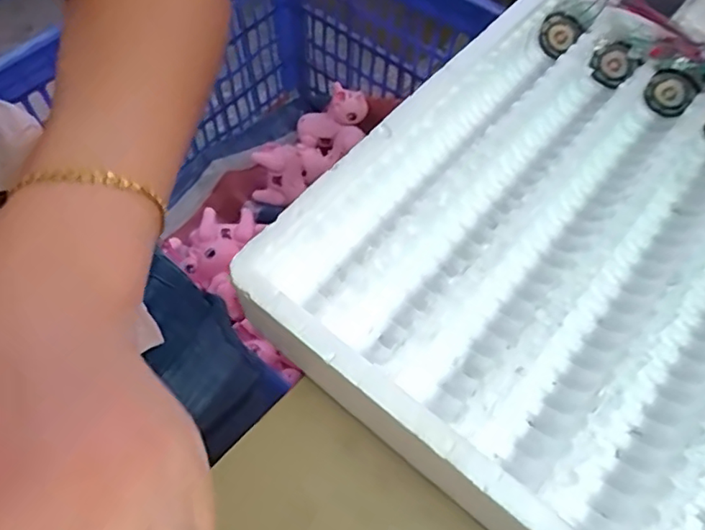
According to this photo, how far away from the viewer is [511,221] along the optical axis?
237 mm

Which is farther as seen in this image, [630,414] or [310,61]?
[310,61]

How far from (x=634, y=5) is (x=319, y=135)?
0.935 meters

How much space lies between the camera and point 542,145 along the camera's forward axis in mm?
291

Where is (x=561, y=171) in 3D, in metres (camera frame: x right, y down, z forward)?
(0.093, -0.042, 0.257)

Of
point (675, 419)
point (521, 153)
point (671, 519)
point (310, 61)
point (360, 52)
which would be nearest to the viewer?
point (671, 519)

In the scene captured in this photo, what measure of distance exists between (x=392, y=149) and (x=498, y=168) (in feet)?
0.188

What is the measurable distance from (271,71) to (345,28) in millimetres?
226

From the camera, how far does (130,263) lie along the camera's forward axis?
198 millimetres

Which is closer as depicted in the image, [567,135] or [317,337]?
[317,337]

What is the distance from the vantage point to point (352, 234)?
26.0 cm

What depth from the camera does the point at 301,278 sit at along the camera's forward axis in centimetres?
24.1

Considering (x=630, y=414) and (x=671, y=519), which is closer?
(x=671, y=519)

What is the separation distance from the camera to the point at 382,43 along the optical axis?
3.385ft

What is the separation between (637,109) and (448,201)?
12.7 centimetres

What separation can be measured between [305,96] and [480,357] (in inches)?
45.82

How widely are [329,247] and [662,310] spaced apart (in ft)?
0.444

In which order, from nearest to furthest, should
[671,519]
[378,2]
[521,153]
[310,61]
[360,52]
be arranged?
[671,519] → [521,153] → [378,2] → [360,52] → [310,61]

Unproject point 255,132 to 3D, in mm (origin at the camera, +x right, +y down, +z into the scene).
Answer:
(-214, -294, 1275)

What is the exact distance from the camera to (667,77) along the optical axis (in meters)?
0.291

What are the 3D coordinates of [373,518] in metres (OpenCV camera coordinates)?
(0.008, 0.095, 0.215)

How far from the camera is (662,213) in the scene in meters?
0.274

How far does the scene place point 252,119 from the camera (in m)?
1.259
